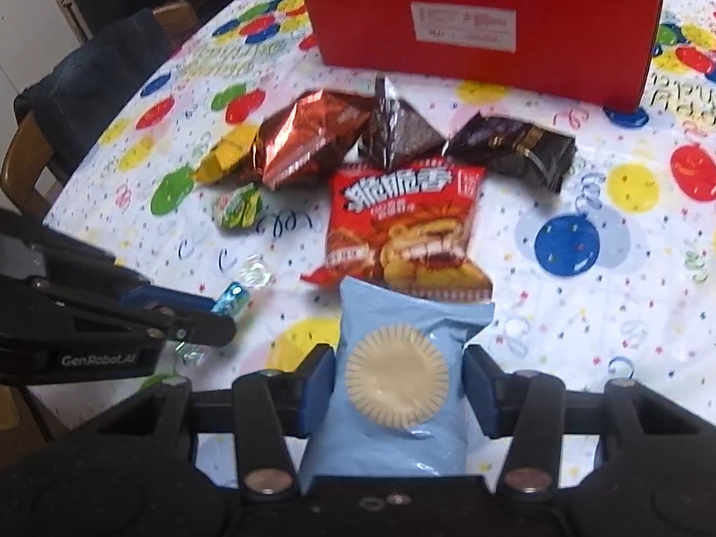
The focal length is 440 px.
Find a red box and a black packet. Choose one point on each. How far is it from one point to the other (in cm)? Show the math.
Red box: at (536, 0), depth ≈ 25.2 cm
Black packet: at (526, 152), depth ≈ 25.0 cm
Difference in the image plane ≈ 11.2 cm
Depth difference = 25.2 − 25.0 = 0.2 cm
Total distance = √(difference in the image plane² + depth difference²) = √(11.2² + 0.2²) = 11.2 cm
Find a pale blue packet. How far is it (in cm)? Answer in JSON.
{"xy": [349, 445], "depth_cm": 12.4}
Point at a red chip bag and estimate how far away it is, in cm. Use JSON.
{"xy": [398, 229], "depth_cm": 23.0}
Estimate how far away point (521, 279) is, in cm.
23.8
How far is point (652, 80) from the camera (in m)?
0.320
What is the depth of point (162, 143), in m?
0.368
